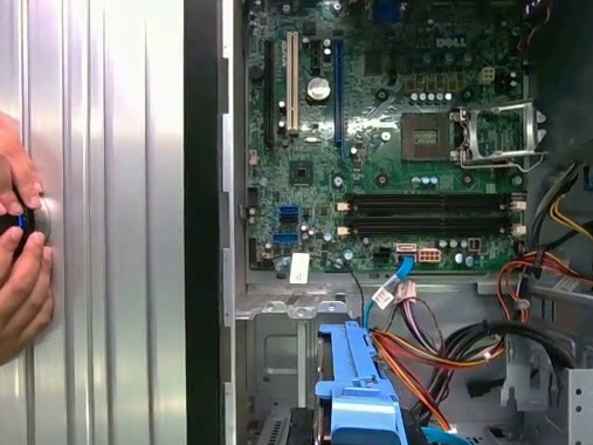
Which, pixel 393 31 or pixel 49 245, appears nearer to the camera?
pixel 393 31

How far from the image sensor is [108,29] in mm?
457

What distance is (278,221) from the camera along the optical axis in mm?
407

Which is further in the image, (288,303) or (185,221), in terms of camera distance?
(288,303)

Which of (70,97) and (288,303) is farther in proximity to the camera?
(70,97)

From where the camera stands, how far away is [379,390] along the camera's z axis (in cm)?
13.5

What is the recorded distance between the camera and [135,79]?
452mm

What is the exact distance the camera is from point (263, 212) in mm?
414

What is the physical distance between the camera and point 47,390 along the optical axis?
1.453ft

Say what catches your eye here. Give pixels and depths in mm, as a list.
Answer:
- blue carrier (356, 409): 117 mm

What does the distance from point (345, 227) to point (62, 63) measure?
0.310 metres

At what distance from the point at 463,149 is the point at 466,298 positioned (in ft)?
0.433

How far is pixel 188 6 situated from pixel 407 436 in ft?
0.805

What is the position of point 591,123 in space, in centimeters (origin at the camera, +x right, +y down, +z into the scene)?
(20.0, -6.7, 30.4)

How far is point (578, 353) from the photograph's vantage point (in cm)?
29.9

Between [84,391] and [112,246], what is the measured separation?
140 mm

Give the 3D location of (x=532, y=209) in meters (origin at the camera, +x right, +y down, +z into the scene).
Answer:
(0.210, -0.012, 0.399)

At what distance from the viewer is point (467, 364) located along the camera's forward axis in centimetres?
34.0
